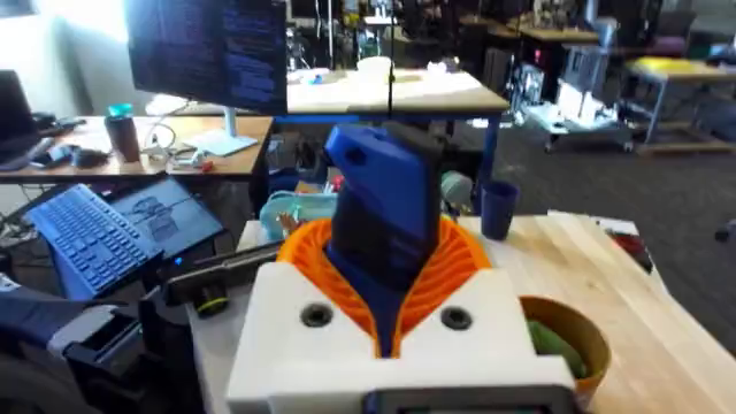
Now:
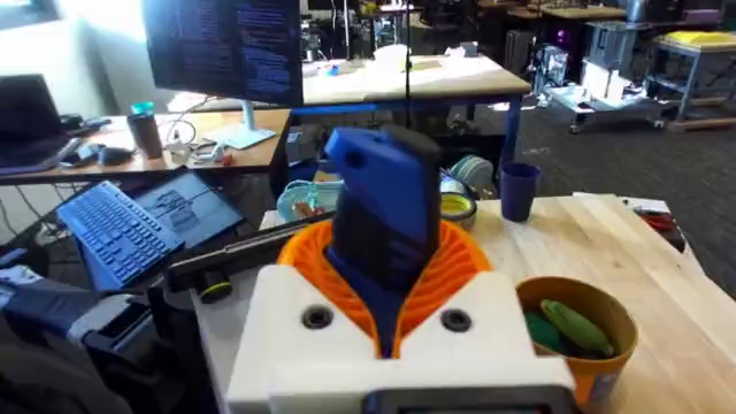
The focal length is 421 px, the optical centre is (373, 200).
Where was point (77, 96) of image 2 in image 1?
[51, 94]
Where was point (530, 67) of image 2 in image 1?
[508, 85]
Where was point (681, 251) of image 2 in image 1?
[649, 272]
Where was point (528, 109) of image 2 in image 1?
[505, 127]
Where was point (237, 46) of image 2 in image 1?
[221, 52]
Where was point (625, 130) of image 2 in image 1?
[596, 151]
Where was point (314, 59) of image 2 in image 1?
[297, 67]
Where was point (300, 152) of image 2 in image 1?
[280, 161]
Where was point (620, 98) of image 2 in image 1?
[592, 120]
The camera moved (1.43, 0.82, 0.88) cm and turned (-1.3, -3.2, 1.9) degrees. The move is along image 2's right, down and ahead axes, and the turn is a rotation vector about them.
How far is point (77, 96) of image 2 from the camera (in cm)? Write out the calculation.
Same point in image 1: (51, 94)
Lens distortion: small
Without the rotation = (51, 94) rotated by (1.3, 3.2, -1.9) degrees = (82, 98)
Parallax in x = 82 − 77 = 5 px, too small to triangulate
Depth ≈ 290.0 cm
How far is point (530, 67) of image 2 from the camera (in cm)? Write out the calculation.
Same point in image 1: (508, 85)
Lens distortion: small
Without the rotation = (508, 85) rotated by (1.3, 3.2, -1.9) degrees = (531, 67)
Parallax in x = 531 − 530 = 1 px, too small to triangulate
Depth ≈ 478.6 cm
